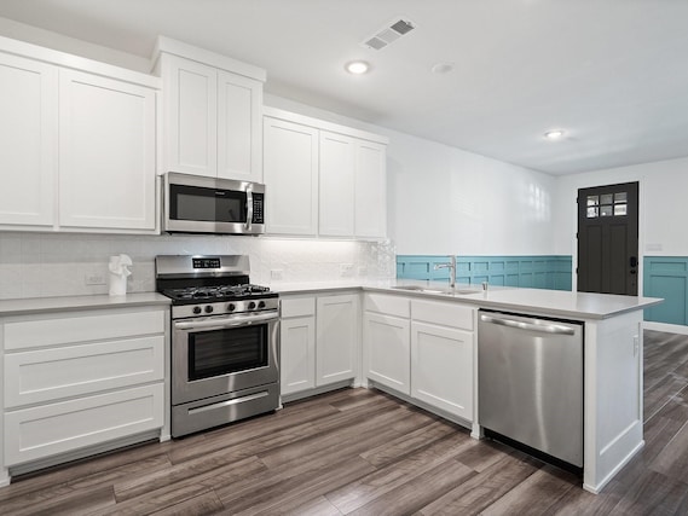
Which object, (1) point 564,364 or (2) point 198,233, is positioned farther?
(2) point 198,233

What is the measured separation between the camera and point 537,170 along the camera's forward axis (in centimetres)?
682

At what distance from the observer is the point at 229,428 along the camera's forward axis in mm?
2687

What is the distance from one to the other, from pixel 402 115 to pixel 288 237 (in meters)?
1.92

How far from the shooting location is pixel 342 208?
12.3 ft

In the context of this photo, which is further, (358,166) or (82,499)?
(358,166)

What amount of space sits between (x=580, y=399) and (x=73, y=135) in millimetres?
3368

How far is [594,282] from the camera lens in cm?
679

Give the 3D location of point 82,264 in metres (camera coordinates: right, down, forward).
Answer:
(-1.87, 0.04, 2.69)

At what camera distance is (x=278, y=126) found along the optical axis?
330cm

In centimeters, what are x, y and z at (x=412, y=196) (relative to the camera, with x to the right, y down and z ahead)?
(87, -78, 483)

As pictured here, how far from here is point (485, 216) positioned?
5889mm

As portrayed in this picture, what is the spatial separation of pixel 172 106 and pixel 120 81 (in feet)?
1.12

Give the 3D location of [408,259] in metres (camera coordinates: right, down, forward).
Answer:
(0.79, 0.01, 4.75)

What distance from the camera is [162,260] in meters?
2.94

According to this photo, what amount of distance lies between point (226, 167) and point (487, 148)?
3.95 metres

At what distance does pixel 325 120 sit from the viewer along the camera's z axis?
4.02 meters

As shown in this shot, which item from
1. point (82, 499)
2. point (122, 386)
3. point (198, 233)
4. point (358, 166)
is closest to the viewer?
point (82, 499)

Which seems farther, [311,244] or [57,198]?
[311,244]

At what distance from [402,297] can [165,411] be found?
1.88 m

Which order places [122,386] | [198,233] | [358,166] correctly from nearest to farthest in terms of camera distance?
[122,386] → [198,233] → [358,166]

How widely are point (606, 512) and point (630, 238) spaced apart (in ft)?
19.4

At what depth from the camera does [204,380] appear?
8.53 ft
